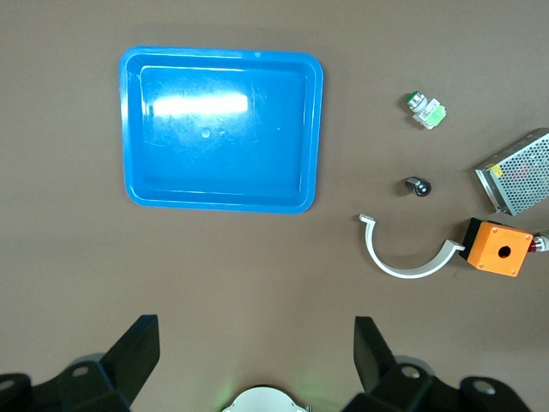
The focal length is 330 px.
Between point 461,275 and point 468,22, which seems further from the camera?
point 461,275

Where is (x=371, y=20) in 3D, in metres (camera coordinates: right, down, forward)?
(0.154, -0.308, 0.536)

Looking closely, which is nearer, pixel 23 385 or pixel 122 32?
pixel 23 385

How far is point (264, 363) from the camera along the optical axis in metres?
0.69

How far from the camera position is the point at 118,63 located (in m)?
0.56

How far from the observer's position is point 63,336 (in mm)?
684

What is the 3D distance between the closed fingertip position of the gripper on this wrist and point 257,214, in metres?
0.45

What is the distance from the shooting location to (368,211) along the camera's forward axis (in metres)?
0.61

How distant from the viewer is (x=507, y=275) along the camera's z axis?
0.63 meters

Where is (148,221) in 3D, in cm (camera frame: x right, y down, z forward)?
(-24.1, 2.1, 62.2)

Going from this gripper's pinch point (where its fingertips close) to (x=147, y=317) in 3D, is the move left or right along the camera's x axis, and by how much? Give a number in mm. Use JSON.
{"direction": "left", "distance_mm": 47}

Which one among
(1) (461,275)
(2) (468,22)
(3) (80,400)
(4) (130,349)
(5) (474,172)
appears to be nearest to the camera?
(3) (80,400)

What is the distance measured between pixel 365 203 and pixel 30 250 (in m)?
0.65

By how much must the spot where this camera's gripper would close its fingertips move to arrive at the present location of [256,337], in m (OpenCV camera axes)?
(-0.033, 0.197, 0.508)

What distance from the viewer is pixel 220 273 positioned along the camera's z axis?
0.64 m

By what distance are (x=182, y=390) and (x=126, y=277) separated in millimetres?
275

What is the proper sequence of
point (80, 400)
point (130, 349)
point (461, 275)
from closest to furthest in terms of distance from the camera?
point (80, 400), point (130, 349), point (461, 275)

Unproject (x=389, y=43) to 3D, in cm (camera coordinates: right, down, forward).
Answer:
(18.5, -27.4, 54.3)

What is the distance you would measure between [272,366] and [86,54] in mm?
678

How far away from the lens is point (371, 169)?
59.2 cm

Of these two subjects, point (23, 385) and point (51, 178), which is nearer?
point (23, 385)

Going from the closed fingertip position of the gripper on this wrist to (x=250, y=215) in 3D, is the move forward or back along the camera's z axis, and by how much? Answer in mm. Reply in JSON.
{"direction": "forward", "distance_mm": 451}

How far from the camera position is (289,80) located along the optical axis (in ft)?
1.84

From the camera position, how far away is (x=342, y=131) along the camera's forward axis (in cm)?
57.8

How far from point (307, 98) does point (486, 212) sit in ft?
1.27

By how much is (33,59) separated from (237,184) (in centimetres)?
40.4

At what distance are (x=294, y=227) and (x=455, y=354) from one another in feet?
1.39
